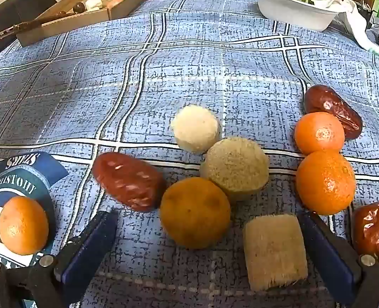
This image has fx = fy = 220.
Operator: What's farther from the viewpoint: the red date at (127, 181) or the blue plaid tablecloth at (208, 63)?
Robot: the blue plaid tablecloth
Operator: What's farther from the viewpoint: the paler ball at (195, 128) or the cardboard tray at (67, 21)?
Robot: the cardboard tray
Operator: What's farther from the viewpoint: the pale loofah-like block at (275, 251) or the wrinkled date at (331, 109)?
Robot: the wrinkled date
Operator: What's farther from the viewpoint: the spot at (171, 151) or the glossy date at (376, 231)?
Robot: the spot at (171, 151)
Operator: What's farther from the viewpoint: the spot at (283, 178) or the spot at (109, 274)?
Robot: the spot at (283, 178)
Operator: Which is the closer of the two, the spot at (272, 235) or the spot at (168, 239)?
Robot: the spot at (272, 235)
